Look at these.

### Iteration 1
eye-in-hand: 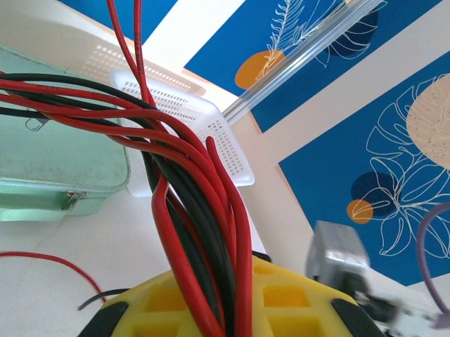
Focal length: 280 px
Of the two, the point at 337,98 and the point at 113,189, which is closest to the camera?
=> point at 113,189
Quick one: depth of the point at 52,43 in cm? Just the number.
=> 52.4

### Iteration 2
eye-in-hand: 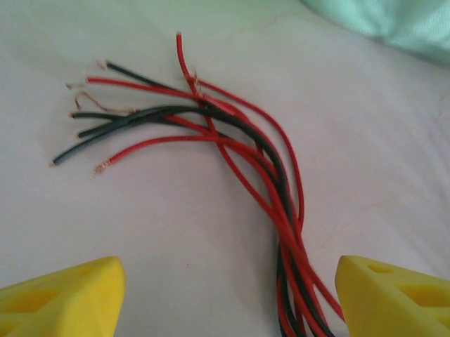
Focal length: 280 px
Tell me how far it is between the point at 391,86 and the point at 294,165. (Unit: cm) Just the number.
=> 13.1
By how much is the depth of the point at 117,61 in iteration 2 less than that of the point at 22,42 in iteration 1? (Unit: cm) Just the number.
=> 33.4

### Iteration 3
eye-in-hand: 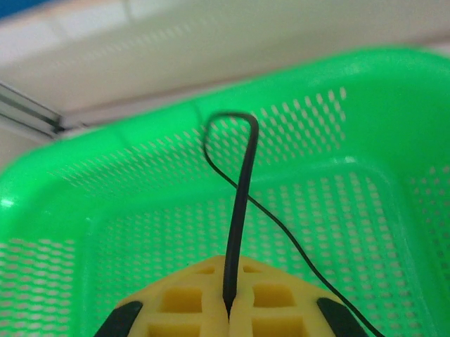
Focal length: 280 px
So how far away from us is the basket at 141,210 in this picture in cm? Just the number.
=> 28.3
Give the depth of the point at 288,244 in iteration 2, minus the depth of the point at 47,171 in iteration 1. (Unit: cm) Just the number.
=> -19.1
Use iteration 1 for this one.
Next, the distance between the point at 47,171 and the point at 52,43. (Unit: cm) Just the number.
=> 32.8
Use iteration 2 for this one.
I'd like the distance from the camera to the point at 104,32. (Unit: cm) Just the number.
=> 17.1
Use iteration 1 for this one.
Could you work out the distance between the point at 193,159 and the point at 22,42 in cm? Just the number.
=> 59.5
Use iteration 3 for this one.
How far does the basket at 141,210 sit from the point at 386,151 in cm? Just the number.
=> 22.7
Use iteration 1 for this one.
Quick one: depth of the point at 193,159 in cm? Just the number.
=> 8.5
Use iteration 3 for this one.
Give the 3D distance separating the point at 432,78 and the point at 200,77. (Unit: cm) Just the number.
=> 23.0
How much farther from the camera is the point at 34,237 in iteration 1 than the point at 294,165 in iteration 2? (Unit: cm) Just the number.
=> 19.3
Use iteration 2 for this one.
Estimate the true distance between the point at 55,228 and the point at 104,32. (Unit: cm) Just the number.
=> 12.1
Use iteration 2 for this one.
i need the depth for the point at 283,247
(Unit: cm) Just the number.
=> 14.6
